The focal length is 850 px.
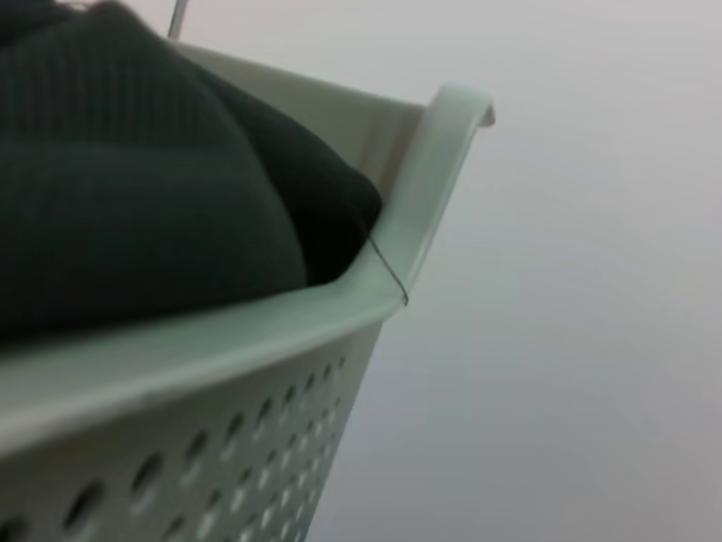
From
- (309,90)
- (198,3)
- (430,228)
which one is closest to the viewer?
(430,228)

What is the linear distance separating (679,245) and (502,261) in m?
0.099

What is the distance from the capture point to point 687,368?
0.457 meters

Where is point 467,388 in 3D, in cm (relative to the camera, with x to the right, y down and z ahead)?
(5.1, 5.7, 41.4)

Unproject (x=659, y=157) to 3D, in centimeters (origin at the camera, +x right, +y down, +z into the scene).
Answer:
(14.3, -5.4, 42.3)

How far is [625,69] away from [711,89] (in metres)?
0.050

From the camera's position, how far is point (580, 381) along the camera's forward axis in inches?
17.13

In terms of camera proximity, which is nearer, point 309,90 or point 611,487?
point 309,90

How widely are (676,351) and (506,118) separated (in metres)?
0.160

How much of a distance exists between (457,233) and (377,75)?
0.081 metres

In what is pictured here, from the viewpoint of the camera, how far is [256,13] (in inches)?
13.41

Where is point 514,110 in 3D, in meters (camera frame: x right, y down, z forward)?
(0.069, -0.072, 0.390)

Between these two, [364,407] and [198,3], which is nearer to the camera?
[198,3]

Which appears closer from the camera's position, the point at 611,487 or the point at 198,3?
the point at 198,3

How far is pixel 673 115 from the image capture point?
42.0cm

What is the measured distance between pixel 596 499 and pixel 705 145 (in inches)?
7.41

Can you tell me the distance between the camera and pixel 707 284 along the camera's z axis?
17.70 inches

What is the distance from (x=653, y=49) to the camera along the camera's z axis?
0.408 metres

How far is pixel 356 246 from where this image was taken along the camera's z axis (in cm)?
13.9

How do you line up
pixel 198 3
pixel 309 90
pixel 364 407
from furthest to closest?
pixel 364 407 → pixel 198 3 → pixel 309 90

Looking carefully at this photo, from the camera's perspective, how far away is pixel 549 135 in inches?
15.70

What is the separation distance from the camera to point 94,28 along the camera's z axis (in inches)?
3.04

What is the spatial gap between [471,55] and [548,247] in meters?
0.099
